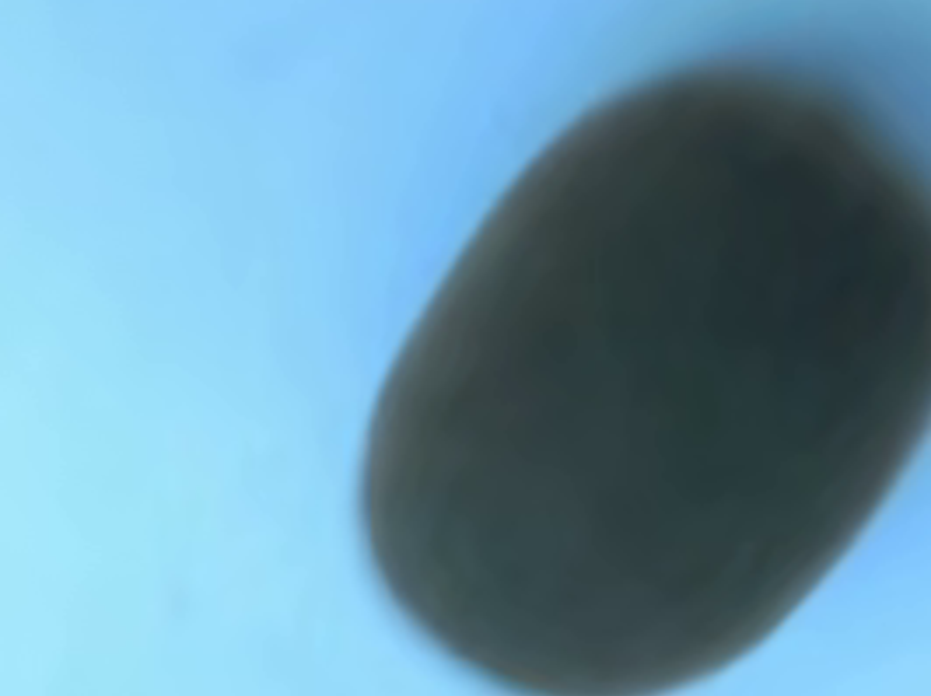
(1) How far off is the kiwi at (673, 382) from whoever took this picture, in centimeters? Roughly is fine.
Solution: 22
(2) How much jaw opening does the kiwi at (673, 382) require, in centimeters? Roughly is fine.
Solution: 5
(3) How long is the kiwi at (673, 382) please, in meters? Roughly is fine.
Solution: 0.08
